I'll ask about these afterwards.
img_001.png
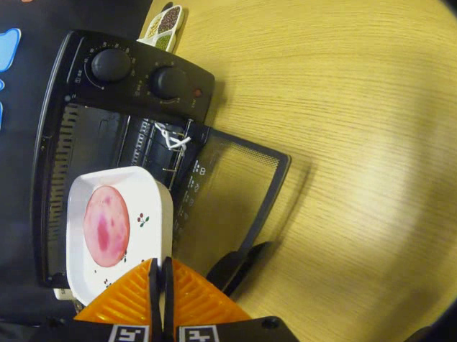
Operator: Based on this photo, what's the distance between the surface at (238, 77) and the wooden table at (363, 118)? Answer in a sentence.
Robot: The actual distance between the surface at (238, 77) and the wooden table at (363, 118) is close to 15.2 cm.
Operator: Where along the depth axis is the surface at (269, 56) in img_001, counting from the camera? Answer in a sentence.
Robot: Relative to the camera, the surface at (269, 56) in img_001 sits at a depth of 22.6 cm.
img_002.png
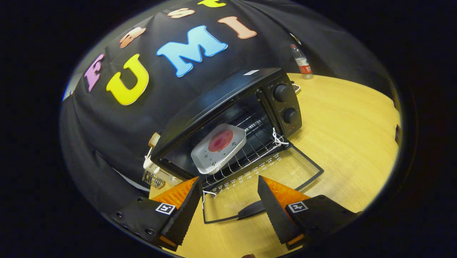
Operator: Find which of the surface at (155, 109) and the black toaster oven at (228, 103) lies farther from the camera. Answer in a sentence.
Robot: In terms of distance to the camera, between the surface at (155, 109) and the black toaster oven at (228, 103) the larger belongs to the surface at (155, 109).
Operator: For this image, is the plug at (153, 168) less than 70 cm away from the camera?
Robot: yes
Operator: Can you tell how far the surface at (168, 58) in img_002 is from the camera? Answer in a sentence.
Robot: The surface at (168, 58) in img_002 appears at a camera distance of 45.4 cm.
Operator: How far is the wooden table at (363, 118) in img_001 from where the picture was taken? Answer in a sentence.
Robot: In camera coordinates, the wooden table at (363, 118) in img_001 has a depth of 16.4 cm.
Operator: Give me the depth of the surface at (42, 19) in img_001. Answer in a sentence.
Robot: The depth of the surface at (42, 19) in img_001 is 36.7 cm.
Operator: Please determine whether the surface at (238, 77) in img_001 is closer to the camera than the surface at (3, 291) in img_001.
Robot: yes
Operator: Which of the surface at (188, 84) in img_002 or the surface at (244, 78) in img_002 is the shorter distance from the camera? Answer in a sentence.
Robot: In the depth comparison of the surface at (188, 84) in img_002 and the surface at (244, 78) in img_002, the closer one is the surface at (244, 78) in img_002.
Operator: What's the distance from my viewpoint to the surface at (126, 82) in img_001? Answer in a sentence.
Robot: As far as I can tell, the surface at (126, 82) in img_001 is 18.5 cm from the camera.
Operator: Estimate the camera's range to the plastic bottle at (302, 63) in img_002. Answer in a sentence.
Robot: The range from the camera to the plastic bottle at (302, 63) in img_002 is 35.0 cm.
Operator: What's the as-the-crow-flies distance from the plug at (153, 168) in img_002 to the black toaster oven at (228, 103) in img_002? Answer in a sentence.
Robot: Taking depth into account, the plug at (153, 168) in img_002 and the black toaster oven at (228, 103) in img_002 are 34.2 cm apart.
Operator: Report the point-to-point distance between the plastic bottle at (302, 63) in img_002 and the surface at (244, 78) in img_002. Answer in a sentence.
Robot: Going straight from the plastic bottle at (302, 63) in img_002 to the surface at (244, 78) in img_002 covers 38.4 cm.
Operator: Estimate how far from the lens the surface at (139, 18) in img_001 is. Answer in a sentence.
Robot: The camera is separated from the surface at (139, 18) in img_001 by 54.1 cm.
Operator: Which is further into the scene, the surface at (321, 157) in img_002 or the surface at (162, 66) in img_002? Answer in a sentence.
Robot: When the surface at (321, 157) in img_002 and the surface at (162, 66) in img_002 are compared by camera distance, the farther is the surface at (162, 66) in img_002.
